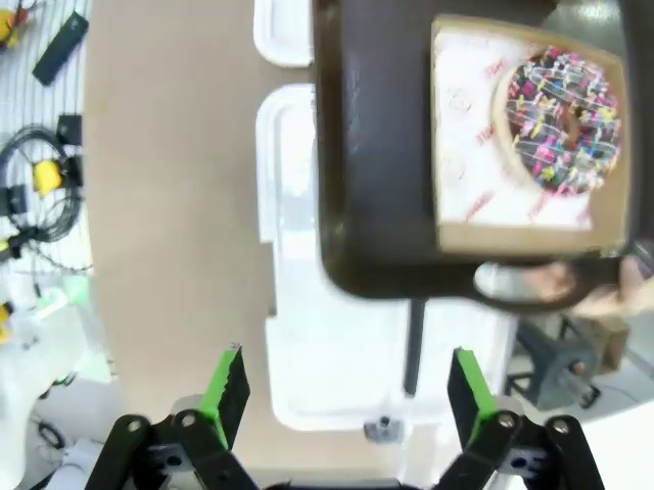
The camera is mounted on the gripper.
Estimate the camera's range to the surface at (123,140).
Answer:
16.3 in
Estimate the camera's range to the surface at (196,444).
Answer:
3.2 in
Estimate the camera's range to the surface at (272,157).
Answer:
15.9 in
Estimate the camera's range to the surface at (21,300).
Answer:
23.3 in
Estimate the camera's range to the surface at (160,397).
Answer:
20.1 in
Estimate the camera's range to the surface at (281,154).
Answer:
16.3 in
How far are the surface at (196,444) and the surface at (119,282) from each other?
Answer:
18.1 in
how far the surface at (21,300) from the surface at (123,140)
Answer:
19.4 in
